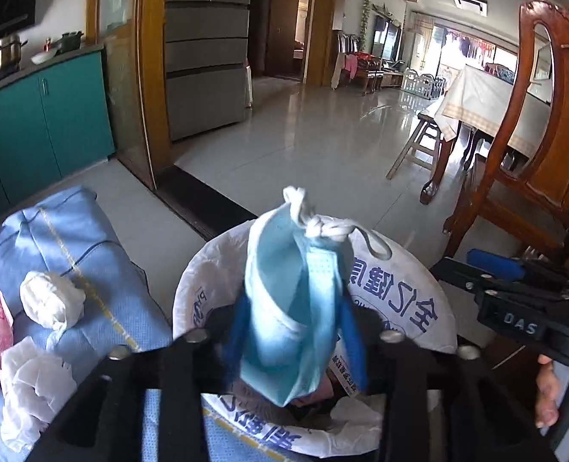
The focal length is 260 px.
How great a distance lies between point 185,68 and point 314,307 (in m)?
1.783

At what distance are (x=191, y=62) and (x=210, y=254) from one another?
1.651 meters

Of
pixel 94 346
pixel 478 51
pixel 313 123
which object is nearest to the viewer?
pixel 94 346

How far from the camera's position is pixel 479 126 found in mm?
845

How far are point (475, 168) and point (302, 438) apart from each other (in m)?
0.942

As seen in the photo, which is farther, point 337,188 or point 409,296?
point 337,188

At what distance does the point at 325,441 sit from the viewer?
0.436 feet

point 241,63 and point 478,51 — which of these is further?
point 478,51

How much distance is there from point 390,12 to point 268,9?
8.625 feet

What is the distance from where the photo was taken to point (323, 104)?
2751mm

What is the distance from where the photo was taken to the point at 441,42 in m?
4.210

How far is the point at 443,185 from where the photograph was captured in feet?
4.878

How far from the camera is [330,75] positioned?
3621 millimetres

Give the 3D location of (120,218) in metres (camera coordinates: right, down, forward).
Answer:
(-0.754, -0.052, 1.035)

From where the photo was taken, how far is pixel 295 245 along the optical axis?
0.340ft

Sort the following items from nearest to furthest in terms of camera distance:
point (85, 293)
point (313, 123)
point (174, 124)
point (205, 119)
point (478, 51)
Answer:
point (85, 293) < point (174, 124) < point (205, 119) < point (313, 123) < point (478, 51)

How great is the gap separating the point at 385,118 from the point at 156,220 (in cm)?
261.2

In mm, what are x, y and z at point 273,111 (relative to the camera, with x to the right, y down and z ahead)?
(-115, -1151, 2356)

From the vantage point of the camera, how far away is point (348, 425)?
165 millimetres

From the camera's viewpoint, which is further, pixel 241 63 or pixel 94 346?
pixel 241 63

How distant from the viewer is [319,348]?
0.101 m

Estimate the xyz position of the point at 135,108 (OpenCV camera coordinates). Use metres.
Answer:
(-0.699, -0.561, 0.979)

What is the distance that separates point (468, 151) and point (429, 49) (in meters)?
4.794
